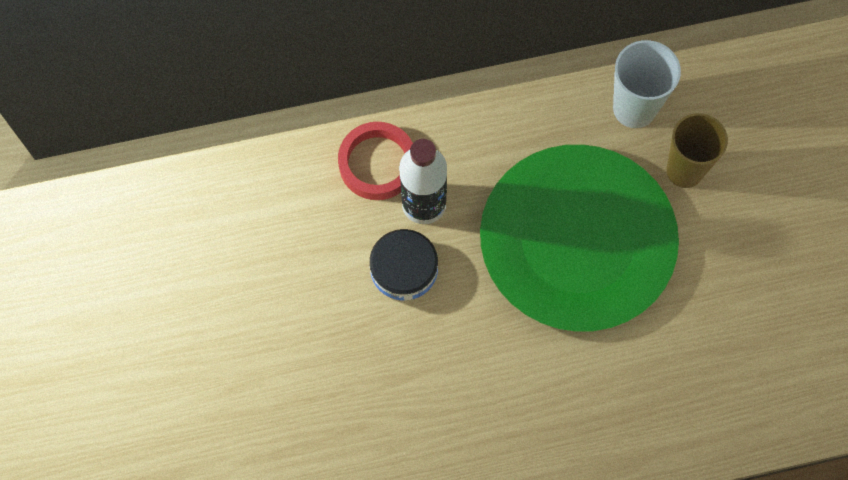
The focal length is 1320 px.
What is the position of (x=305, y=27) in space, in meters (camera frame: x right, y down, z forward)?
(-0.198, -0.355, 2.211)

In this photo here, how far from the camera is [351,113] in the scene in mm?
2477

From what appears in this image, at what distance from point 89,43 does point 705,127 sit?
3.328 feet

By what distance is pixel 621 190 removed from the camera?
1.684 meters

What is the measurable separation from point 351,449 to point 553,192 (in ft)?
1.358

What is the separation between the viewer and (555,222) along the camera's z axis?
1675mm

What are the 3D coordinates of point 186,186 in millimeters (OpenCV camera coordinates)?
(-305, -69, 1700)

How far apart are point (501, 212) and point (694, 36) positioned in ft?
3.324

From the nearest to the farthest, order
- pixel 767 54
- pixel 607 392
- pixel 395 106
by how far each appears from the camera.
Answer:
1. pixel 607 392
2. pixel 767 54
3. pixel 395 106

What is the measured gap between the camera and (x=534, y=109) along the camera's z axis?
1.731m

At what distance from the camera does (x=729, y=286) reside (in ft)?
5.411

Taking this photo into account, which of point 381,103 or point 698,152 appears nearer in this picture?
point 698,152

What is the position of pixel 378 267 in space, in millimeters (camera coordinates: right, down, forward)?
(-56, 34, 1625)

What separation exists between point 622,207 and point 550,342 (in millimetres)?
200

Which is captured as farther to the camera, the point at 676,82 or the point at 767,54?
the point at 767,54

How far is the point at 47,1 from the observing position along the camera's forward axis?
1.967m

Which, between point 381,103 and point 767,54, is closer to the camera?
point 767,54

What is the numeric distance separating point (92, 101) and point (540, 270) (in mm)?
998

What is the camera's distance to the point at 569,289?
164.6 cm

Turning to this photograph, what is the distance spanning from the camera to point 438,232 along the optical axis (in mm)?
1676

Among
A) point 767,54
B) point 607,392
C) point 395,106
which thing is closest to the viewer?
point 607,392

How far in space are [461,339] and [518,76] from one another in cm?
97.9

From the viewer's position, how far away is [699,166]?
1.600 metres
